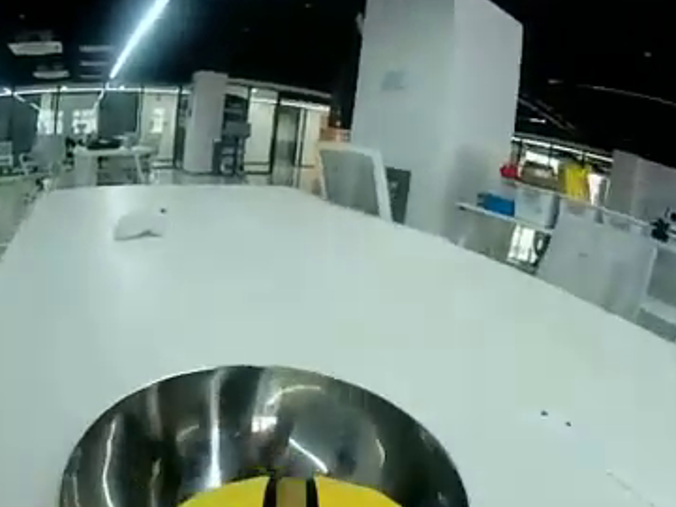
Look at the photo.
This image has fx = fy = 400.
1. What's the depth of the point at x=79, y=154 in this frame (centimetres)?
about 471.1 cm
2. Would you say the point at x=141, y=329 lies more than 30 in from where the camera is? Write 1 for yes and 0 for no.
0
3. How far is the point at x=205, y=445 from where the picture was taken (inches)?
about 8.1 in
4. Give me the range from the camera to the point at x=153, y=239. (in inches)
about 31.5 in
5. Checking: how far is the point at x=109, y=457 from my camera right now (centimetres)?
about 15.9 cm
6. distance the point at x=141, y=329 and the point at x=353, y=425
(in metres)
about 0.329 m
